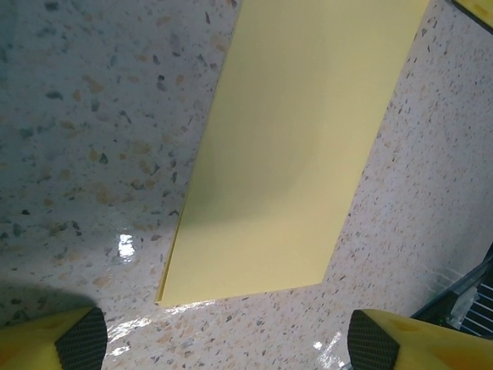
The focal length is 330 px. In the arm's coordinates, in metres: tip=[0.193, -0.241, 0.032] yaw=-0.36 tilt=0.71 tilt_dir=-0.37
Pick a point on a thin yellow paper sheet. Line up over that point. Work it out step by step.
Thin yellow paper sheet: pixel (311, 70)
Where the gripper would land: (181, 282)
Offset right in the image ≈ 0.055 m
Offset up in the image ≈ 0.061 m
Image right, in the arm's axes = (cos(yaw), sin(yaw)) = (cos(-0.36), sin(-0.36)) = (0.936, -0.352)
Image up, in the arm's axes = (-sin(yaw), cos(yaw)) = (0.352, 0.936)
Move = offset right × image right + offset up × image up = 0.055 × (0.936, -0.352) + 0.061 × (0.352, 0.936) = (0.073, 0.038) m
New position = tip + move = (0.193, -0.241) + (0.073, 0.038) = (0.266, -0.203) m
Distance to move = √(0.073² + 0.038²) = 0.082 m
Lined up before the move (within 0.02 m)? 0.082 ≥ 0.02, so no
